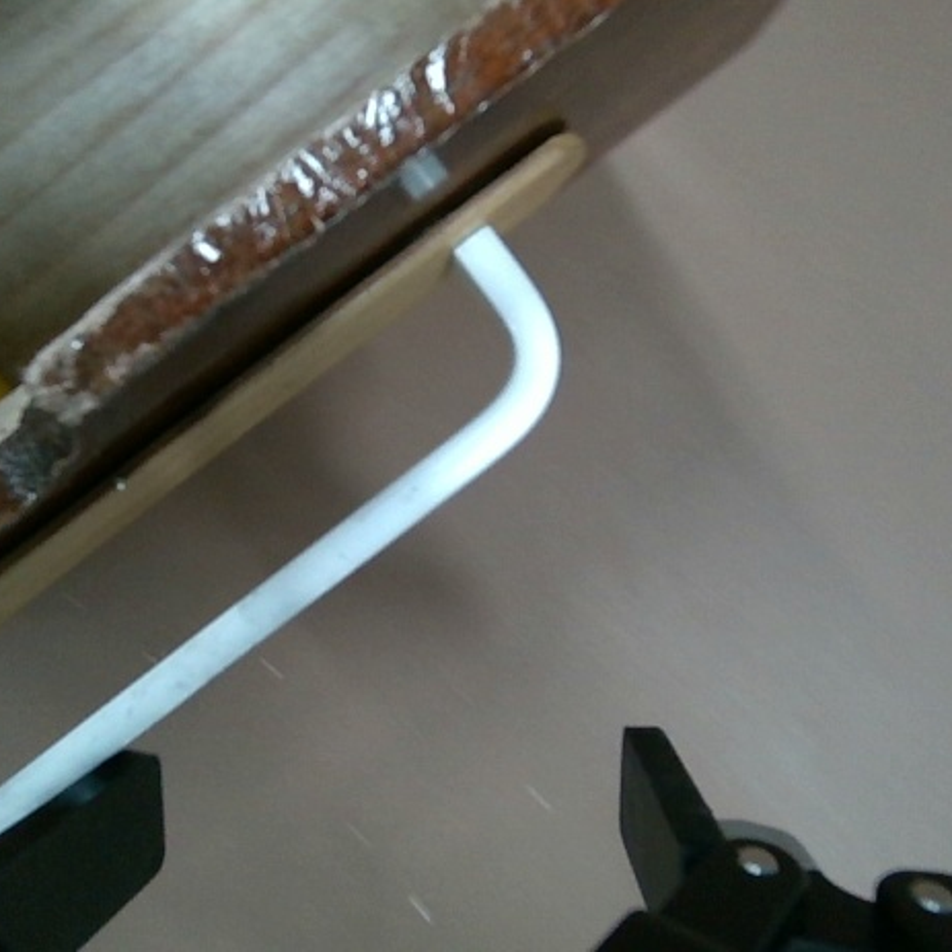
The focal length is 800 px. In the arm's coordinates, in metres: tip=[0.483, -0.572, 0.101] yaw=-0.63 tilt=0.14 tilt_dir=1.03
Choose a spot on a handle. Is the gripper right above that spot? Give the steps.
Handle: pixel (389, 529)
Going straight down, the gripper lands at: (411, 661)
Offset right in the picture ≈ 0.006 m, after correcting for the viewing angle (in raw pixels, the point is left of the landing spot)
Offset up in the picture ≈ 0.051 m
Picture right, in the arm's axes = (cos(yaw), sin(yaw)) = (cos(-0.63), sin(-0.63)) = (0.808, -0.589)
Picture up, in the arm's axes = (-sin(yaw), cos(yaw)) = (0.589, 0.808)
Move = offset right × picture right + offset up × picture up = 0.006 × (0.808, -0.589) + 0.051 × (0.589, 0.808) = (0.035, 0.038) m
Goal = tip + move = (0.483, -0.572) + (0.035, 0.038) = (0.518, -0.534) m
Distance to move = √(0.035² + 0.038²) = 0.052 m
Lined up (within 0.02 m)? 0.052 ≥ 0.02, so no
